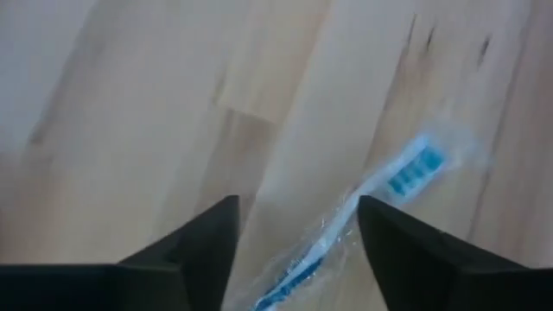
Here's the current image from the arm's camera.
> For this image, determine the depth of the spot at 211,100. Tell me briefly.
The spot at 211,100 has a depth from the camera of 6.1 inches.
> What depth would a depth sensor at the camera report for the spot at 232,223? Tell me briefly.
The z-distance from the camera to the spot at 232,223 is 3.5 inches.
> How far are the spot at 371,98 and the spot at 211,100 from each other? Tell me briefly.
Taking depth into account, the spot at 371,98 and the spot at 211,100 are 3.4 inches apart.
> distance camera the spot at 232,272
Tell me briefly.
The range from the camera to the spot at 232,272 is 5.5 inches.
